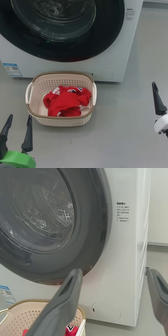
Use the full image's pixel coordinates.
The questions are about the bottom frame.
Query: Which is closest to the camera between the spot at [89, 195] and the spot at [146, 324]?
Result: spot at [89, 195]
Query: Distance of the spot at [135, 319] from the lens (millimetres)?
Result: 543
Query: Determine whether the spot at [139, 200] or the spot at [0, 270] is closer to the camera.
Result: spot at [139, 200]
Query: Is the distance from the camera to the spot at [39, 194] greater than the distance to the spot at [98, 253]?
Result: Yes
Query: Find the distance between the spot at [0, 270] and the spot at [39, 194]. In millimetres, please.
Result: 338
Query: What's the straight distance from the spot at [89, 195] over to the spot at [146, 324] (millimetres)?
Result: 514
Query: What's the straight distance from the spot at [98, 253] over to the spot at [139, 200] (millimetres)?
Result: 149
